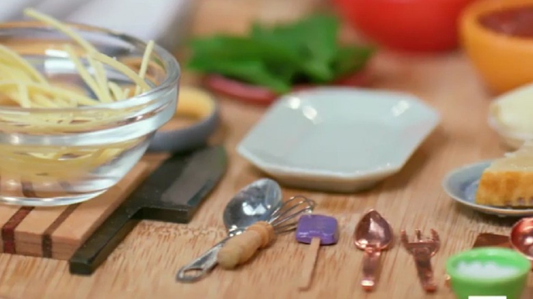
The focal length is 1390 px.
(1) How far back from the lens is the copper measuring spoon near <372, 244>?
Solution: The depth is 26.3 cm.
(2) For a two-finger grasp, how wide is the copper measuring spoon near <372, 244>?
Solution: 0.7 cm wide.
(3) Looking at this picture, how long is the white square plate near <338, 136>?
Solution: Looks like 4.5 cm.
